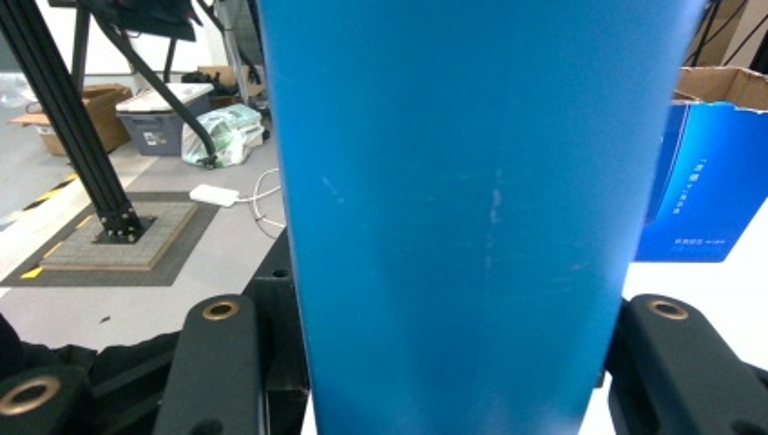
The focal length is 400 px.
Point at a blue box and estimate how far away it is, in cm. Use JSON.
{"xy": [710, 185], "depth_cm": 33.6}
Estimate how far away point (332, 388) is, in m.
0.07
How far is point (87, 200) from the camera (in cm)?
180.2
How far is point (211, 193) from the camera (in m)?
1.79
